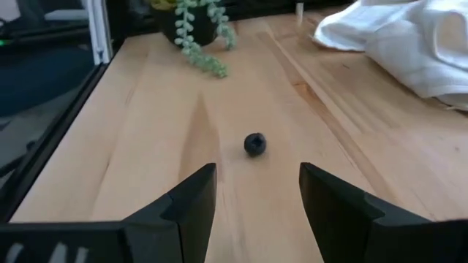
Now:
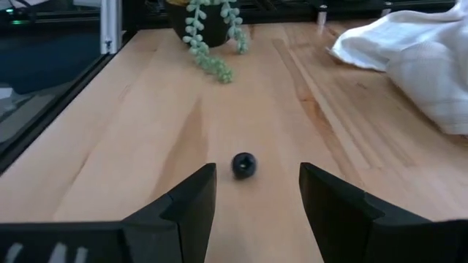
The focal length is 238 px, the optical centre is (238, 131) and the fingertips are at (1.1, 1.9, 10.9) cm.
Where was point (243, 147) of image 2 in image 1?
[251, 130]
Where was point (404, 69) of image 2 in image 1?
[381, 46]
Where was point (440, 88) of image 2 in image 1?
[413, 59]
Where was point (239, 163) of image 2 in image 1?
[250, 143]
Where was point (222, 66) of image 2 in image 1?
[216, 62]
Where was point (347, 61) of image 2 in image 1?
[329, 45]
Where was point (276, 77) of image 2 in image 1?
[267, 67]
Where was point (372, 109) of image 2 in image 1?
[357, 84]
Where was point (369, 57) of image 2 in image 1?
[348, 40]
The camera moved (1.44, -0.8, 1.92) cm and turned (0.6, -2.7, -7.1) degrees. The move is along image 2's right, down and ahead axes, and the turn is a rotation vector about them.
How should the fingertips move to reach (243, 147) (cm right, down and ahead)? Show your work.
In image 1: (251, 130)
Lens distortion: small
With the camera's turn undone = (251, 130) rotated by (-0.6, 2.7, 7.1) degrees = (262, 135)
Parallax in x = 262 − 243 = 19 px
Pixels from centre = 262 − 238 = 24 px
Depth = (focal length × move right − pixels from centre × move ahead) ÷ parallax = (238 × 1.44 − 24 × 1.92) ÷ 19 = (342.72 − 46.08) ÷ 19 = 296.64 ÷ 19 = 15.6 cm
Right of the camera = (x − centre x) × depth ÷ focal length = (243 − 238) × 15.6 ÷ 238 = 0.3 cm
Down from the camera = (y − centre y) × depth ÷ focal length = (147 − 131) × 15.6 ÷ 238 = 1.0 cm
Offset = (right, down, depth) − fingertips = (0.3, 1.0, 15.6) − (1.1, 1.9, 10.9) = (-0.8, -0.9, 4.7) cm
Between the fingers? no
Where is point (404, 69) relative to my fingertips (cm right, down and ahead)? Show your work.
In image 1: (381, 46)
Lens distortion: small
With the camera's turn undone = (381, 46) rotated by (-0.6, 2.7, 7.1) degrees = (406, 66)
Parallax in y = 66 − 69 = -3 px, too small to triangulate
Depth by eye ≈ 20.0 cm
Right of the camera ≈ 14.1 cm
Down from the camera ≈ -5.3 cm
Offset = (right, down, depth) − fingertips = (14.1, -5.3, 20.0) − (1.1, 1.9, 10.9) = (13.0, -7.2, 9.1) cm
Between the fingers? no
